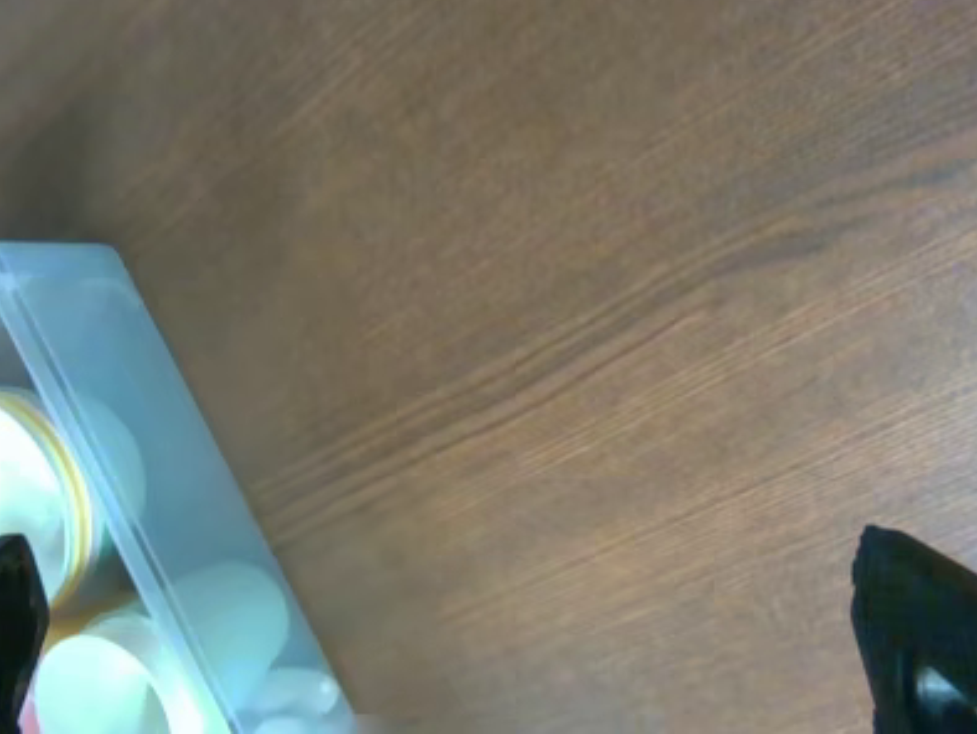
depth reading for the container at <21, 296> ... 0.36 metres
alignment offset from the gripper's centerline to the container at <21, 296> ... 0.18 metres left; 0.08 metres down
